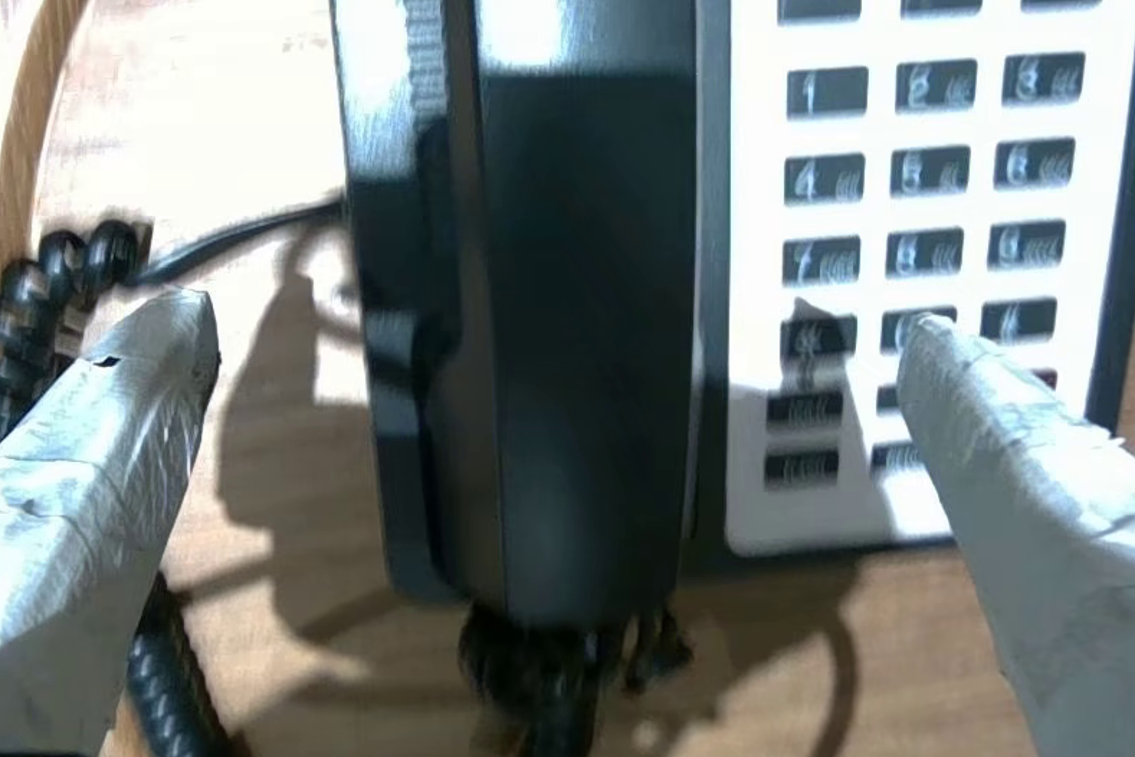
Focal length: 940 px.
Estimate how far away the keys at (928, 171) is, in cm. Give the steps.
Physical size: about 1.4 cm
Edges: (891, 174), (969, 169)
Size in pixels = sqrt((969 - 891)^2 + (174 - 169)^2) = 78 px
Distance = focal length * physical size / size in pixels = 940 * 1.4 / 78 = 16.9 cm
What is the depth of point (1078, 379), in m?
0.181
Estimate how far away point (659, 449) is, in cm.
14.6
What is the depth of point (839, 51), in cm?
16.1
